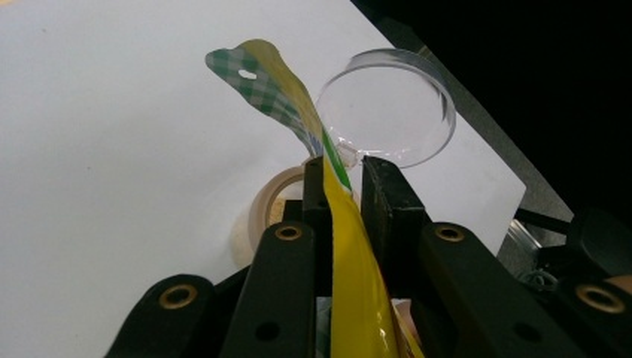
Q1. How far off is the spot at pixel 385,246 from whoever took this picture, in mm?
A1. 81mm

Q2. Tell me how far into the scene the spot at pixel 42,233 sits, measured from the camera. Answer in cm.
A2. 22.5cm

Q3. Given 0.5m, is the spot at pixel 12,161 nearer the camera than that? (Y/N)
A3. Y

